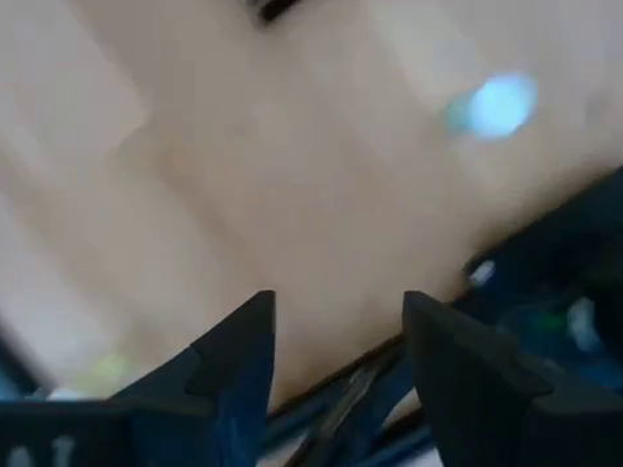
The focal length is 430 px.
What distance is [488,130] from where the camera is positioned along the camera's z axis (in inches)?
7.81

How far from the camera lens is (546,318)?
0.771 feet

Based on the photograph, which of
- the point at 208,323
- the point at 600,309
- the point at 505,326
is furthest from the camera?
the point at 208,323

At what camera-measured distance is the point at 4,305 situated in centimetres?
30.3

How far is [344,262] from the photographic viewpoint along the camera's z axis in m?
0.277

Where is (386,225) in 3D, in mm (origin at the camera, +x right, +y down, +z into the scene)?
(48, -5, 271)

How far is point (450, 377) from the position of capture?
0.085 meters

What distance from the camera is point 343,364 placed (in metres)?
0.290

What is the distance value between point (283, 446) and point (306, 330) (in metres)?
0.080

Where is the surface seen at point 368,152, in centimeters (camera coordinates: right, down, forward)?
(3.5, -5.0, 26.3)

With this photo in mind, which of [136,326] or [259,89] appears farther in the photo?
[136,326]

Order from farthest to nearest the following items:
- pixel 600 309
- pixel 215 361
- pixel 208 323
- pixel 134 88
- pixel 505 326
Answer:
pixel 208 323, pixel 134 88, pixel 505 326, pixel 600 309, pixel 215 361

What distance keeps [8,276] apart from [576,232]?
37.3 centimetres

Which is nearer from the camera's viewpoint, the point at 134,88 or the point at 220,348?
the point at 220,348

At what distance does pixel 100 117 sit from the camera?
0.271 meters

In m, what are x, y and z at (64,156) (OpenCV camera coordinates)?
(-0.163, -0.051, 0.278)

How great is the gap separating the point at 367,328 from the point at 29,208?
0.801 ft

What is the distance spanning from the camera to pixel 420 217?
0.881 ft

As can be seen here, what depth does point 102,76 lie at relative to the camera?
266mm

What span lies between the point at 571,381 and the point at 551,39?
247mm

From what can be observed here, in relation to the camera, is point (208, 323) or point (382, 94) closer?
point (382, 94)

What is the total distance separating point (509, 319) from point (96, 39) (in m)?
0.303

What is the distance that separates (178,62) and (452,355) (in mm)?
246
